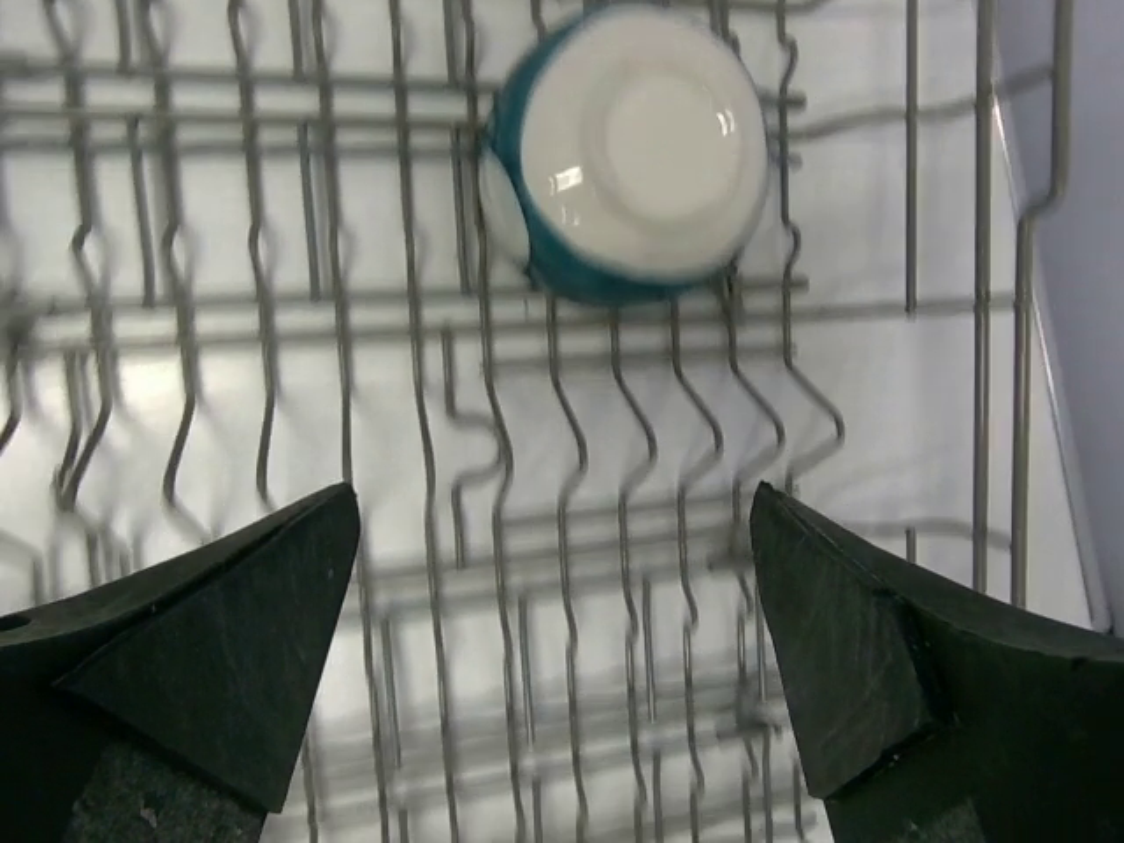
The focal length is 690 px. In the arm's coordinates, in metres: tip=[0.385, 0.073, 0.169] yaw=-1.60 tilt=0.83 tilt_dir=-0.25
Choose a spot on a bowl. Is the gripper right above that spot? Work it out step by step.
Bowl: at (626, 158)
Spot straight below the gripper: (483, 435)
Gap right in the image ≈ 0.041 m
Gap up in the image ≈ 0.100 m
Image right, in the arm's axes = (cos(yaw), sin(yaw)) = (cos(-1.60), sin(-1.60)) = (-0.029, -1.000)
Image up, in the arm's axes = (-sin(yaw), cos(yaw)) = (1.000, -0.029)
Move = gap right · image right + gap up · image up = 0.041 · (-0.029, -1.000) + 0.100 · (1.000, -0.029) = (0.099, -0.044) m
New position = tip + move = (0.385, 0.073) + (0.099, -0.044) = (0.484, 0.029) m
Length of the move = √(0.099² + (-0.044)²) = 0.108 m
Lined up (within 0.02 m)? 0.108 ≥ 0.02, so no
